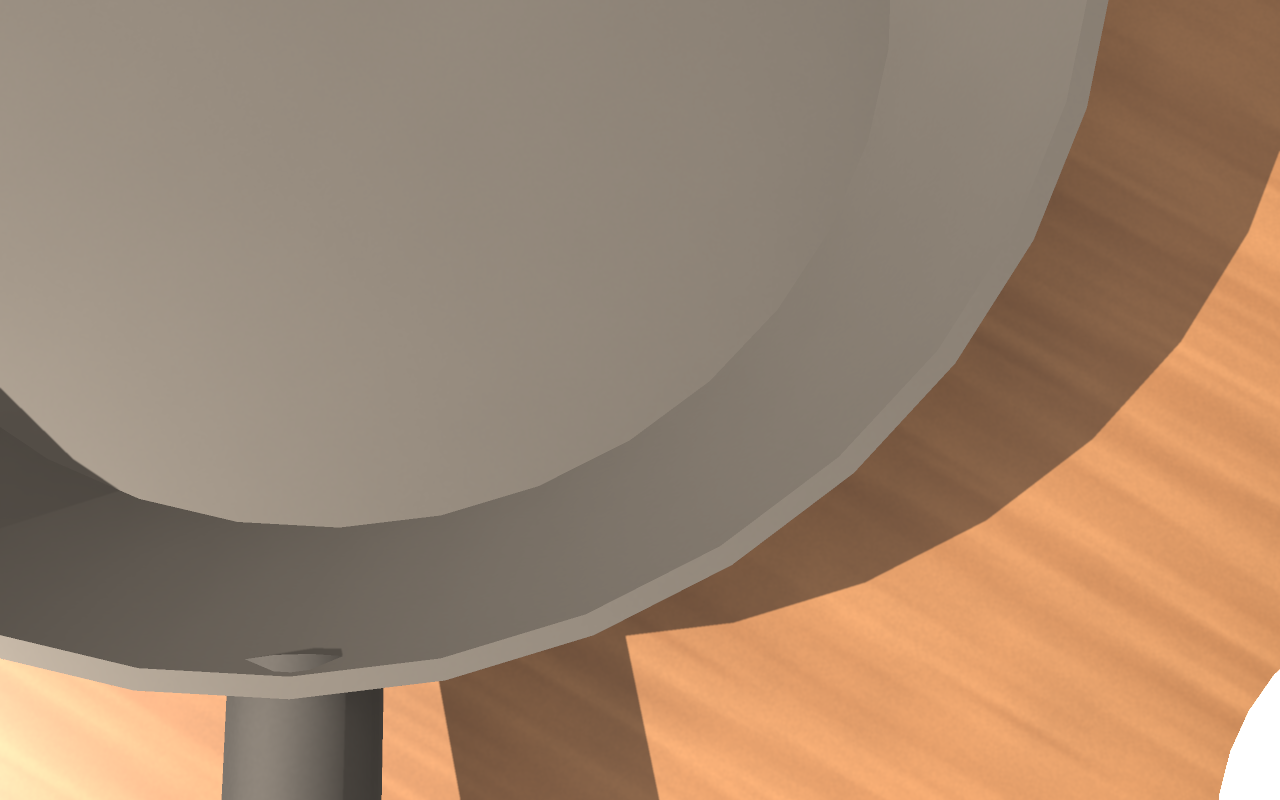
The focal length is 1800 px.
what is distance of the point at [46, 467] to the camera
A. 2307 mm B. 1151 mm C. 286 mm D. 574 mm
C
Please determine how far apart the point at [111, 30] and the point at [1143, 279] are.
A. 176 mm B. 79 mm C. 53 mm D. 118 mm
A
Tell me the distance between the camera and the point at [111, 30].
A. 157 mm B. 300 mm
B
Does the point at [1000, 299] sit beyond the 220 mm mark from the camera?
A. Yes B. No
A
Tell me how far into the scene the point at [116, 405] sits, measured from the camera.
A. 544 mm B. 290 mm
B
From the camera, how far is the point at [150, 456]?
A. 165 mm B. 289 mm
B
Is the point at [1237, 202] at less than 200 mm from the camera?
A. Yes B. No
B
